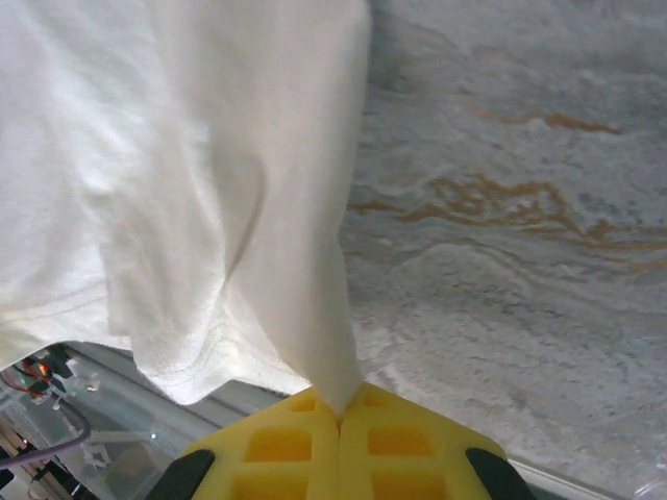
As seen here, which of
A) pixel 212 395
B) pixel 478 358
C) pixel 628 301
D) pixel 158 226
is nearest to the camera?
pixel 628 301

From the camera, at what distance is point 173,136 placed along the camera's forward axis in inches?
4.48

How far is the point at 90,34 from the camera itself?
0.112 metres

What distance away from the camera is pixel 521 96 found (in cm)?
7.3

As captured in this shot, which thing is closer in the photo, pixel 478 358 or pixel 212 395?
pixel 478 358

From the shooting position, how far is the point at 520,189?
0.269 feet

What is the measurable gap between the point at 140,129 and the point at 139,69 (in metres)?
0.018

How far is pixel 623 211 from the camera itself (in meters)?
0.075

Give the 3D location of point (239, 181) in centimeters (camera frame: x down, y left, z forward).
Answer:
(-1.9, 2.6, 11.1)

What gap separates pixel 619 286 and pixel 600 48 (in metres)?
0.046

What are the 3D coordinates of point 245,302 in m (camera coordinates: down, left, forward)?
(0.016, 0.027, 0.124)

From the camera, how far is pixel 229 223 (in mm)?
117

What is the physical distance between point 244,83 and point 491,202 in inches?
2.51

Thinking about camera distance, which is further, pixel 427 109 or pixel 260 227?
pixel 260 227

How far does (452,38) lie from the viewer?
0.074 m

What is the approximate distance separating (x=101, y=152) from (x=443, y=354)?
0.406 feet

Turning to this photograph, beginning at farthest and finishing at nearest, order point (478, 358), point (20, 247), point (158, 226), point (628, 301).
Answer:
point (20, 247)
point (158, 226)
point (478, 358)
point (628, 301)

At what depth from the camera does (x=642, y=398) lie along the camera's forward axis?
3.63 inches

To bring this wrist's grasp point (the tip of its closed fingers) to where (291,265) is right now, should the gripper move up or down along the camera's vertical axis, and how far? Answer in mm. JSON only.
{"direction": "up", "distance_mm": 32}

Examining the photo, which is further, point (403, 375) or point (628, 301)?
point (403, 375)

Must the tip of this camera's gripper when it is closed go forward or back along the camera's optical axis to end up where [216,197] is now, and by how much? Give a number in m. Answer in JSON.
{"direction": "forward", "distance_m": 0.021}

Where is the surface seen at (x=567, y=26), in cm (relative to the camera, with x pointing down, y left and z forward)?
(-3.6, -3.7, 6.5)

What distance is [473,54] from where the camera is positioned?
7.4cm

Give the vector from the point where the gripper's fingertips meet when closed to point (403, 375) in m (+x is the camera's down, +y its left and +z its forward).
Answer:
(0.005, -0.021, 0.038)

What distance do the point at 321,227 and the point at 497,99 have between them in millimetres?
49

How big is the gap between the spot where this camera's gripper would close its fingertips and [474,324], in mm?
41

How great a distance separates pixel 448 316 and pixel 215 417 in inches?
7.22
